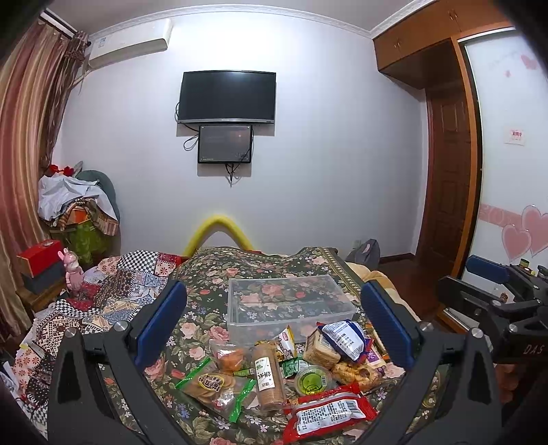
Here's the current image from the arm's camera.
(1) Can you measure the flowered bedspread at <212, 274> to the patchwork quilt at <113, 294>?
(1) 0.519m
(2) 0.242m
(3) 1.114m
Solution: 1
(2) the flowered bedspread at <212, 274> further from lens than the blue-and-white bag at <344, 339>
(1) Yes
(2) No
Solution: 1
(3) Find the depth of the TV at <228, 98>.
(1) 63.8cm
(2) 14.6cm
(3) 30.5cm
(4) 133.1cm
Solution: 4
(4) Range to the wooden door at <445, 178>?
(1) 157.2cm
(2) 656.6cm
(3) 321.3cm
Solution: 1
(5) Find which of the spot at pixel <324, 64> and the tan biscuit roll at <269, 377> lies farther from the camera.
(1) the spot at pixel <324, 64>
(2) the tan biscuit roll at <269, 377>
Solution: 1
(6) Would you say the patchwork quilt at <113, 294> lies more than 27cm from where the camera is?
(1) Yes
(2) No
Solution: 1
